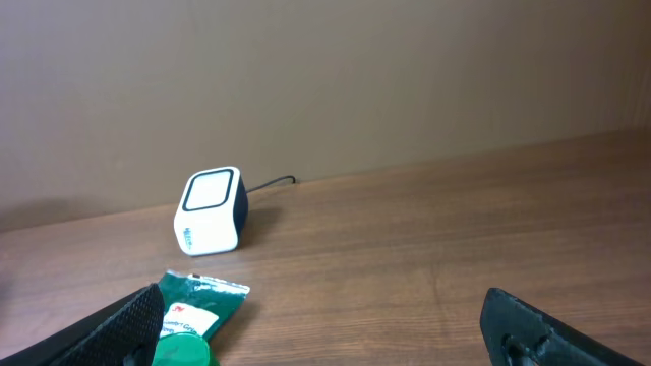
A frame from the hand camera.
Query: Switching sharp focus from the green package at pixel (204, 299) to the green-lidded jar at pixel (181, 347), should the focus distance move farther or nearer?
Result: Nearer
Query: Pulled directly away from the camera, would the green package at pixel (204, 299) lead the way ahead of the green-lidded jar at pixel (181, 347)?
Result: Yes
